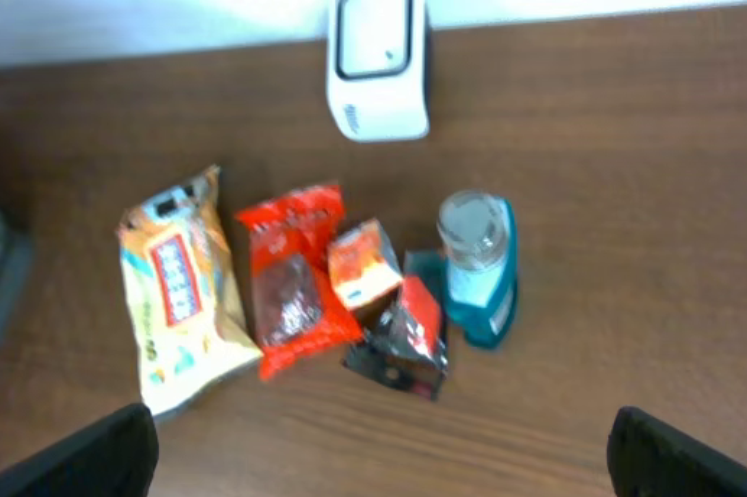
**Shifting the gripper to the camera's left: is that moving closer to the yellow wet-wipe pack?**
yes

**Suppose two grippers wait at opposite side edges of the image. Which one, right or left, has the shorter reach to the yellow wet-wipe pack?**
left

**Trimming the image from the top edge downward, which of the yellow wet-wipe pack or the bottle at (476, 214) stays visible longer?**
the yellow wet-wipe pack

